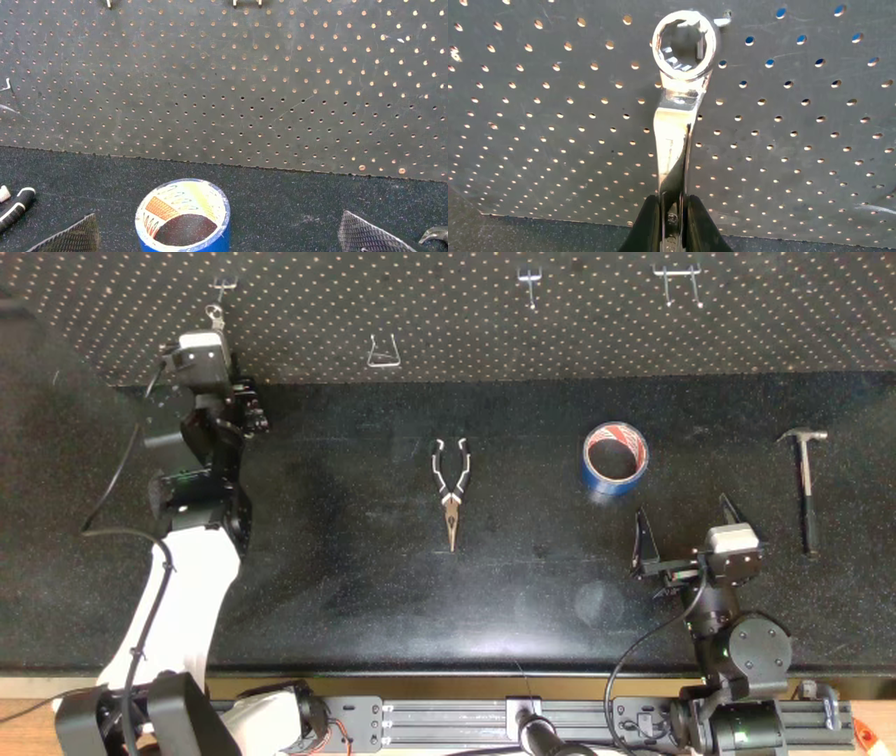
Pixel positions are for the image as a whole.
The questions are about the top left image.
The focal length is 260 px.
[request] what's the side-to-side gap from the fingers to the blue tape roll @ (x=183, y=228)
[reply] Left by 1.7 inches.
[request] How far in the gripper's pointing direction does the blue tape roll @ (x=183, y=228) lie beyond the fingertips?
[reply] 5.1 inches.
[request] Where is the blue tape roll @ (x=183, y=228) vertically relative to where my hand is pointing, in the wrist camera image?
[reply] Down by 5.9 inches.
